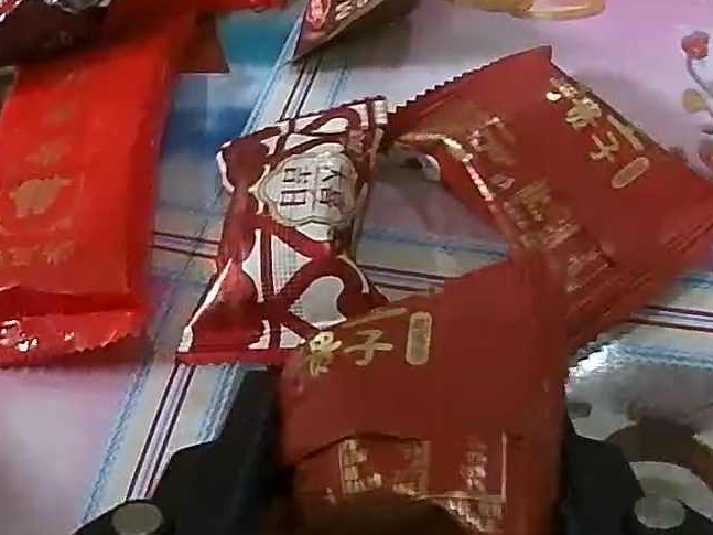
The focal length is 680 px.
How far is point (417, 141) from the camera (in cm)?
15.0
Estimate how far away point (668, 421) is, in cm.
12.1
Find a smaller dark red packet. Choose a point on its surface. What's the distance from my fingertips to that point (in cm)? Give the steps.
Where the fingertips would meet: at (395, 402), depth: about 12.9 cm
Smaller dark red packet: at (425, 409), depth: about 9.2 cm
Forward = object depth - fingertip depth = 9.2 - 12.9 = -3.7 cm
Right of the fingertips: about 0.4 cm
Down from the fingertips: about -0.9 cm
Distance = sqrt(forward^2 + right^2 + down^2) = sqrt((-3.7)^2 + 0.4^2 + (-0.9)^2) = 3.8 cm
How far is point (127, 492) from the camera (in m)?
0.12
